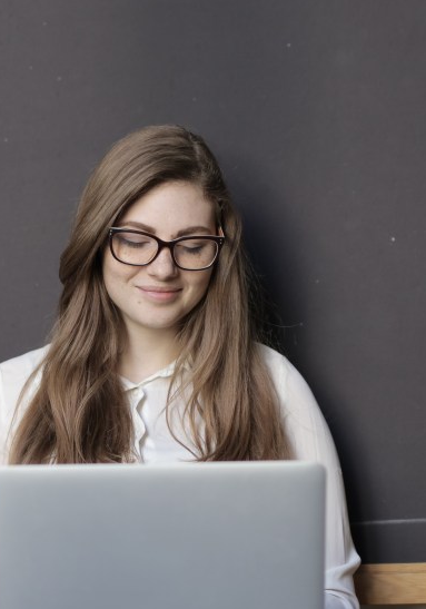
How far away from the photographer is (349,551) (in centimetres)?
216

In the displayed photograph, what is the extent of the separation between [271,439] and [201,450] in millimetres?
120

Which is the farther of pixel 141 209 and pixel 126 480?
pixel 141 209

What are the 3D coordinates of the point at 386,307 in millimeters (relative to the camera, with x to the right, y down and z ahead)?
(322, 6, 2397)

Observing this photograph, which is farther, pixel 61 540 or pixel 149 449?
pixel 149 449

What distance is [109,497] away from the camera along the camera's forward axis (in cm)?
151

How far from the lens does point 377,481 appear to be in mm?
2365

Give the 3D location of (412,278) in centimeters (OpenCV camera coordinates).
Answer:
(37, -5, 240)

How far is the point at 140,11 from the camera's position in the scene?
2.42m

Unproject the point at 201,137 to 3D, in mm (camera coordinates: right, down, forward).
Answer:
(-21, -307, 2352)

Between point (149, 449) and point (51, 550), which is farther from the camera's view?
point (149, 449)

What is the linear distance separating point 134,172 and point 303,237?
1.34 feet

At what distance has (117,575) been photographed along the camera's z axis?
1.52 m

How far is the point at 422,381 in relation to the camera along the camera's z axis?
93.9 inches

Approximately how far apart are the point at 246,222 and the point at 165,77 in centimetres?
31

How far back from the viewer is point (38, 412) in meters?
2.10

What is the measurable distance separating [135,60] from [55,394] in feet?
2.25

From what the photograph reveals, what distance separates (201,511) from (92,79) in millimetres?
1127

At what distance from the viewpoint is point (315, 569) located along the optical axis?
1.54 meters

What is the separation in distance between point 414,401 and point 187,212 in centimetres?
57

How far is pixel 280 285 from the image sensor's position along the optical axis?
7.90 feet
